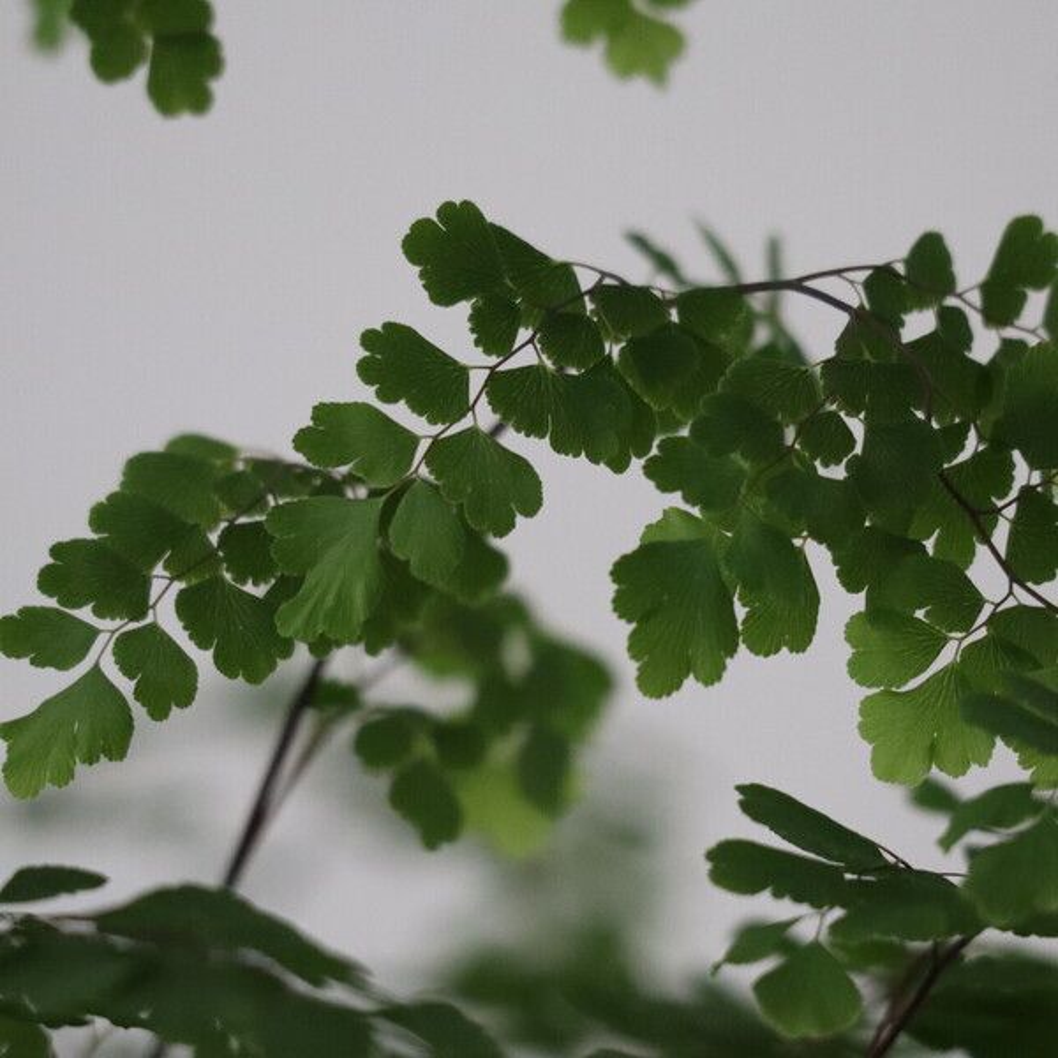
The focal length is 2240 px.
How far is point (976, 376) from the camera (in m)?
0.21
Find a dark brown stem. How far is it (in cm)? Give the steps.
Location: (272, 778)
Edges: (228, 887), (320, 658)
Size in the image = √((320 - 228)² + (887 - 658)²) = 247 px
Actual size ≈ 2.8 cm
Depth = focal length × actual size / size in the image = 2240 × 2.8 / 247 = 25.4 cm
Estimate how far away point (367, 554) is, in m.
0.20
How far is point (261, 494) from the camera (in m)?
0.22
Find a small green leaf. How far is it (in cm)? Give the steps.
Location: (676, 612)
Edges: (663, 540), (681, 685)
Size in the image = √((681 - 663)² + (685 - 540)²) = 146 px
Actual size ≈ 1.3 cm
Depth = focal length × actual size / size in the image = 2240 × 1.3 / 146 = 19.9 cm
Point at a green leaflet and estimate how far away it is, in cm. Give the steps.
Location: (226, 931)
Edges: (96, 917), (360, 970)
Size in the image = √((360 - 96)² + (970 - 917)²) = 269 px
Actual size ≈ 2.4 cm
Depth = focal length × actual size / size in the image = 2240 × 2.4 / 269 = 20.0 cm
